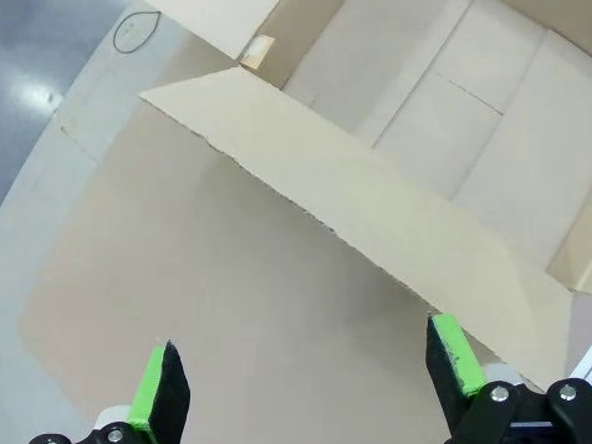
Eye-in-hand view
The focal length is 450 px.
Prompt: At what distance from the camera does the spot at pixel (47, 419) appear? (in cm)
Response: about 153.0 cm

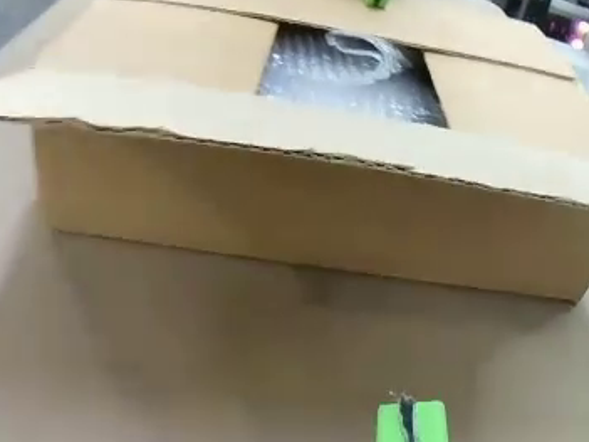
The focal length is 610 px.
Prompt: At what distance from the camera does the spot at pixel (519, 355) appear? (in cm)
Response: about 32.9 cm

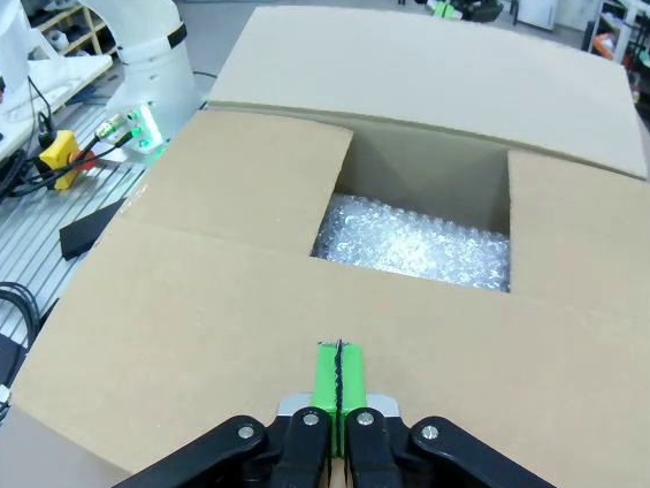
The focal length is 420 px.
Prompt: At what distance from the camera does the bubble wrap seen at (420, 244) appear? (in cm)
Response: about 24.5 cm

